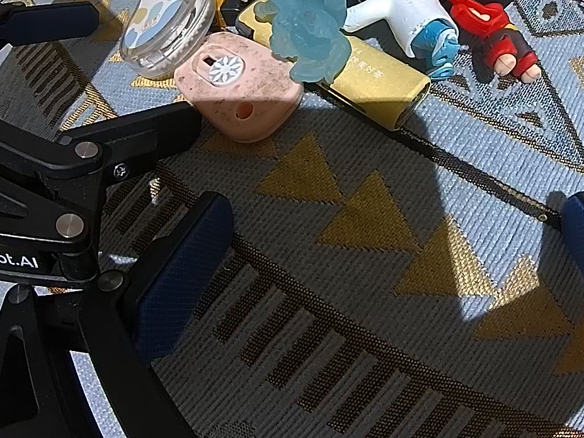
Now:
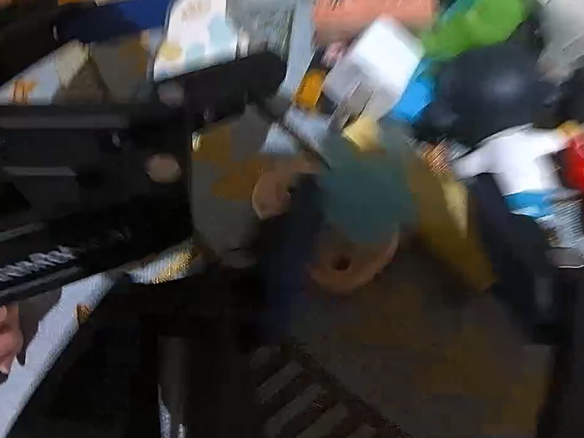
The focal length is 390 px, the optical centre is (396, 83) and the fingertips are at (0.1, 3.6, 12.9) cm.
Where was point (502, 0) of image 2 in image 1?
out of view
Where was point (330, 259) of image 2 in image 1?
[233, 109]
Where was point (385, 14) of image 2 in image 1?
out of view
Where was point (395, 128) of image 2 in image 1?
out of view
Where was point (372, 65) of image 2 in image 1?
out of view
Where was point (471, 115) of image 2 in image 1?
out of view
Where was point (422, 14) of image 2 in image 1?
out of view
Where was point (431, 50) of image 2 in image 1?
out of view
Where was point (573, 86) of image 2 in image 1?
out of view
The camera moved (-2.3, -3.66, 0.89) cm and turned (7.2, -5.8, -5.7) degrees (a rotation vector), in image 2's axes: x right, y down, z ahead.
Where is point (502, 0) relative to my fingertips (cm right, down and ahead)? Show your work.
Same point in image 1: out of view, so can't triangulate
Estimated depth ≈ 15.6 cm
Right of the camera ≈ 4.4 cm
Down from the camera ≈ -3.5 cm
Offset = (right, down, depth) - fingertips = (4.4, -3.5, 15.6) - (0.1, 3.6, 12.9) = (4.3, -7.1, 2.7) cm
Between the fingers? no
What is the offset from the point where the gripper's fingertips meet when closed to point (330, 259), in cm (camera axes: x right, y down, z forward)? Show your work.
Same point in image 1: (233, 109)
Lens distortion: too large to triangulate
Estimated depth ≈ 11.8 cm
Right of the camera ≈ -2.2 cm
Down from the camera ≈ 5.8 cm
Offset = (right, down, depth) - fingertips = (-2.2, 5.8, 11.8) - (0.1, 3.6, 12.9) = (-2.3, 2.2, -1.1) cm
Between the fingers? no
